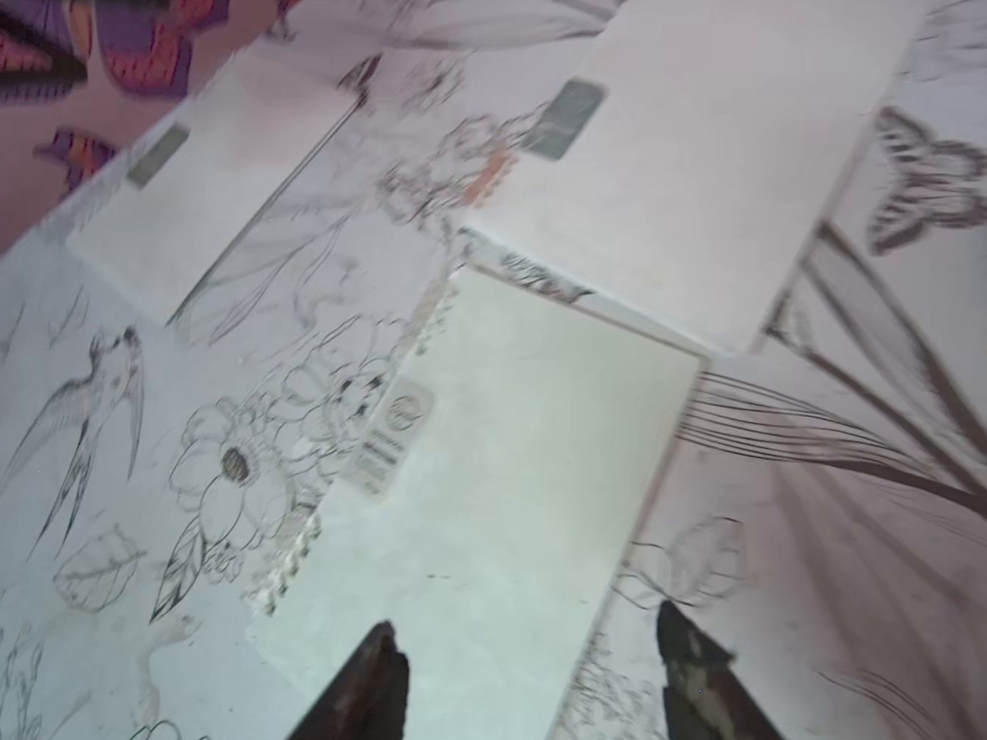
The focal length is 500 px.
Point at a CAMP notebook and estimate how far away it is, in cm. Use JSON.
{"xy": [481, 509], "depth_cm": 24.9}
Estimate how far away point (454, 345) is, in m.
0.289
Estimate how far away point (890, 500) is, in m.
0.213
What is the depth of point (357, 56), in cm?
41.7
